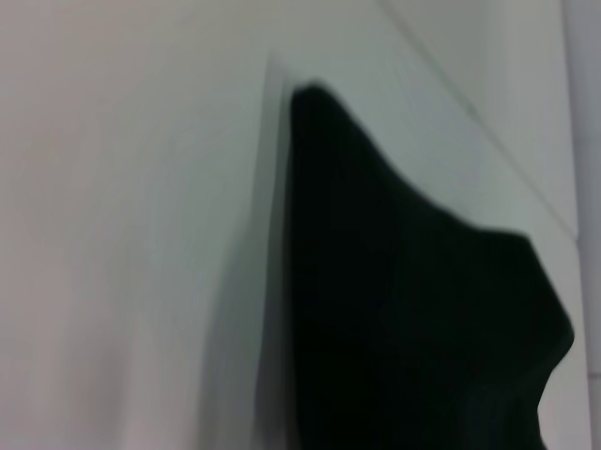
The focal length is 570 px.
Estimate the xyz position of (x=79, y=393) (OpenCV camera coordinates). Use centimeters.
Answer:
(-6.5, 5.0, 17.5)

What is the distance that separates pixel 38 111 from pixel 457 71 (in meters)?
0.406

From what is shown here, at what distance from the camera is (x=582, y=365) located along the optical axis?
0.804m

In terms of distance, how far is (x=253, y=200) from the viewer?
0.834ft

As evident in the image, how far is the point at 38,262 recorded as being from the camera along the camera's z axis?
169mm

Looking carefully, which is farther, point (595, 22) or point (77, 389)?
point (595, 22)

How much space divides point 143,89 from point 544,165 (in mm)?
645

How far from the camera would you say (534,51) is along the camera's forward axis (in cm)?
75.8

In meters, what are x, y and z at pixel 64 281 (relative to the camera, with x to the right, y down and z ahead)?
(-0.070, 0.016, 0.175)

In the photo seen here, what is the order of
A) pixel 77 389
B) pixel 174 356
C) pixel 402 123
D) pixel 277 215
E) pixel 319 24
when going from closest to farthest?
pixel 77 389 < pixel 174 356 < pixel 277 215 < pixel 319 24 < pixel 402 123

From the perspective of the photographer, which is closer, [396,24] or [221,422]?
[221,422]

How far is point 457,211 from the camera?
18.34 inches

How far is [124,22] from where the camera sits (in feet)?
0.676

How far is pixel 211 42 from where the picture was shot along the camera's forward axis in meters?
0.243

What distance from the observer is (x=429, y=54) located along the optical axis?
1.487 ft

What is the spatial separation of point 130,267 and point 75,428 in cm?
5.3

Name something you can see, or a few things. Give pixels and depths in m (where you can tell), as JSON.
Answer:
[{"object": "shirt", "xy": [413, 320]}, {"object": "table", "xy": [123, 235], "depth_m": 0.195}]

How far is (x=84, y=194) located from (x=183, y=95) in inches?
2.51
